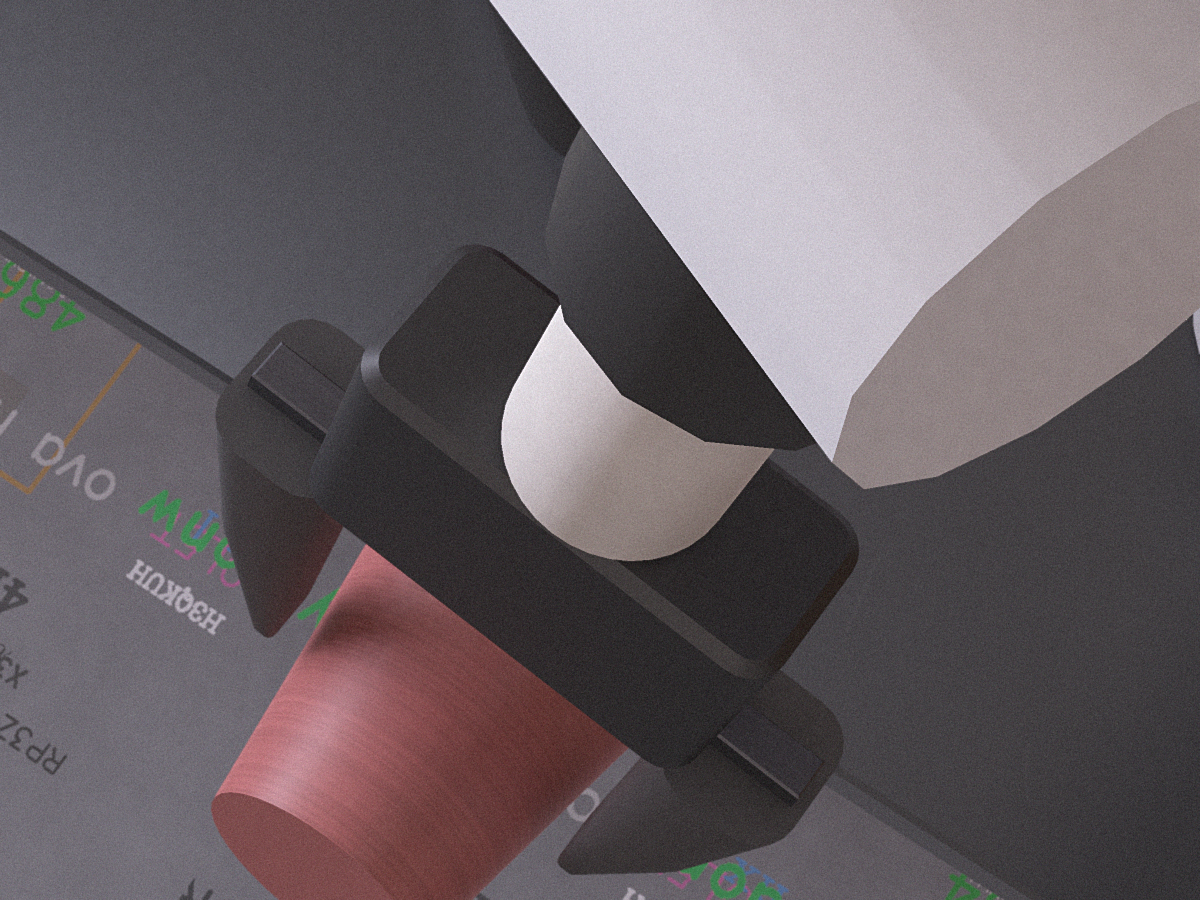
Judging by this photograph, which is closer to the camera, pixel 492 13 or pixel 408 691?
pixel 408 691

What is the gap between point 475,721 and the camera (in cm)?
68.8

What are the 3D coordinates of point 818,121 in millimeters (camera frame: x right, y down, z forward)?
(27, -40, 395)

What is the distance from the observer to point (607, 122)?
0.427 m

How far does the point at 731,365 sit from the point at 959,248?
3.19 inches

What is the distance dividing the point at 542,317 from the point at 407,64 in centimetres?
40.4

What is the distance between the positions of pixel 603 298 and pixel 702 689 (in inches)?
4.71

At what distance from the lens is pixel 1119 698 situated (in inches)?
34.41

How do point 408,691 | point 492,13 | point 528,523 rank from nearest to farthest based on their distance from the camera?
1. point 528,523
2. point 408,691
3. point 492,13

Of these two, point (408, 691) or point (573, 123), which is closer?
point (408, 691)

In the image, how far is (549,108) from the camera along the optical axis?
915 millimetres

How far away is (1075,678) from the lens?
87.7cm

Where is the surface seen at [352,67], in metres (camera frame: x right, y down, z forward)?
(-0.075, -0.115, 0.967)

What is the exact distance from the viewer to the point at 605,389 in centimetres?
50.9

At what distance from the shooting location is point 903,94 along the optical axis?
39.0cm

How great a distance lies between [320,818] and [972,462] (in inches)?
11.34

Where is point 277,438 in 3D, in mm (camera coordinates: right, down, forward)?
(-63, -2, 623)

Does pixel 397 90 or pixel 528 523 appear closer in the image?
pixel 528 523

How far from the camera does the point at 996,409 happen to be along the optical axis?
43.9 cm

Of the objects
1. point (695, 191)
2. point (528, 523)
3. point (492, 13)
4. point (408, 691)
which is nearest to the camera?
point (695, 191)

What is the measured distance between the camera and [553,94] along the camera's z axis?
90.2cm

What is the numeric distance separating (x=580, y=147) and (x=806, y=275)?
0.284ft

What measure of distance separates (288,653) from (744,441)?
1083 millimetres
